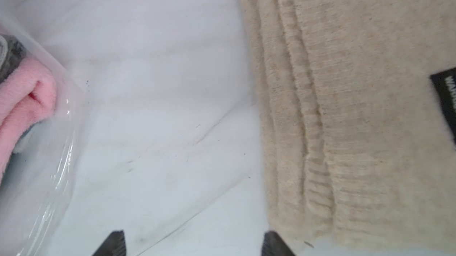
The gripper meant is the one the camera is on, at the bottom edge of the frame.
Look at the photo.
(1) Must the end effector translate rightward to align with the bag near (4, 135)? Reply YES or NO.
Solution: NO
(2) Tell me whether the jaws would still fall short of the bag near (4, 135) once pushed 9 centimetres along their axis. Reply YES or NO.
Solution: YES
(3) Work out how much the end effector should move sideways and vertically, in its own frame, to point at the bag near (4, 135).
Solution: 17.7 centimetres left, 3.3 centimetres down
